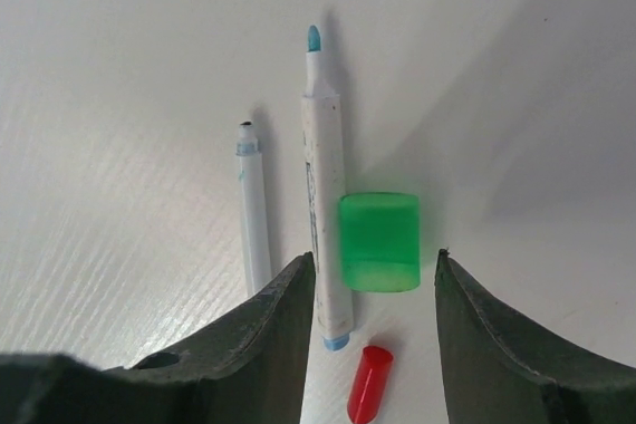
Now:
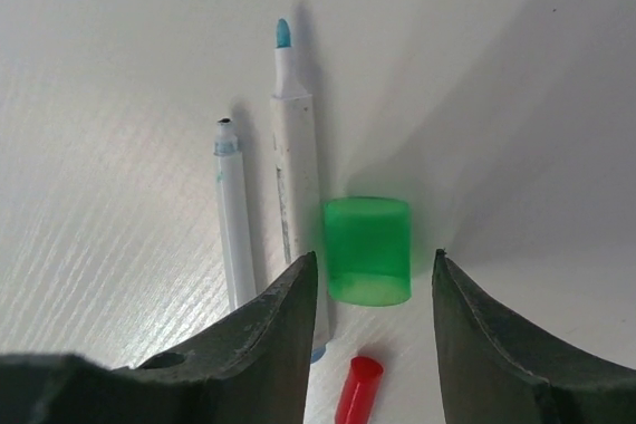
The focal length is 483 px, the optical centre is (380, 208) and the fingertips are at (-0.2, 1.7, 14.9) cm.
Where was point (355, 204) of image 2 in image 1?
[367, 199]
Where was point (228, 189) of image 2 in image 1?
[248, 186]
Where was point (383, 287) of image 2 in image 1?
[395, 274]
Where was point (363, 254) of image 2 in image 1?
[375, 244]
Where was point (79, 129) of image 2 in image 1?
[107, 135]
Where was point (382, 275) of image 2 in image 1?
[395, 263]
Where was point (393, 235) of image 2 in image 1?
[403, 226]
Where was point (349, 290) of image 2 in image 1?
[363, 278]
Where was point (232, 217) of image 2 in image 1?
[252, 213]
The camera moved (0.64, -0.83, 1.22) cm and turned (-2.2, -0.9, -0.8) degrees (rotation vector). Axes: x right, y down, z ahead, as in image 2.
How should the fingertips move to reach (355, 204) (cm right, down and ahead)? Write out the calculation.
Match in image 1: (367, 199)
Lens distortion: small
Corrected for the turn = (367, 199) rotated by (2.2, 0.9, 0.8) degrees = (375, 180)
Disparity in y = 180 - 204 = -24 px
Pixels from centre = 180 - 208 = -28 px
Depth = (focal length * move down - pixels from centre * move ahead) / disparity = (483 * (-0.83) - (-28) * 1.22) / (-24) = (-400.89 - (-34.16)) / (-24) = -366.73 / (-24) = 15.3 cm
Right of the camera = (x - centre x) * depth / focal length = (355 - 380) * 15.3 / 483 = -0.8 cm
Down from the camera = (y - centre y) * depth / focal length = (204 - 208) * 15.3 / 483 = -0.1 cm
From the fingertips = (right, down, depth) - fingertips = (-0.8, -0.1, 15.3) - (-0.2, 1.7, 14.9) = (-0.6, -1.8, 0.4) cm
Between the fingers? no
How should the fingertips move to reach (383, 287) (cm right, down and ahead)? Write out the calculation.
Match in image 1: (395, 274)
Lens distortion: small
Corrected for the turn = (395, 274) rotated by (2.2, 0.9, 0.8) degrees = (402, 255)
Disparity in y = 255 - 287 = -32 px
Pixels from centre = 255 - 208 = 47 px
Depth = (focal length * move down - pixels from centre * move ahead) / disparity = (483 * (-0.83) - 47 * 1.22) / (-32) = (-400.89 - 57.34) / (-32) = -458.23 / (-32) = 14.3 cm
Right of the camera = (x - centre x) * depth / focal length = (383 - 380) * 14.3 / 483 = 0.1 cm
Down from the camera = (y - centre y) * depth / focal length = (287 - 208) * 14.3 / 483 = 2.3 cm
From the fingertips = (right, down, depth) - fingertips = (0.1, 2.3, 14.3) - (-0.2, 1.7, 14.9) = (0.3, 0.6, -0.6) cm
Between the fingers? yes
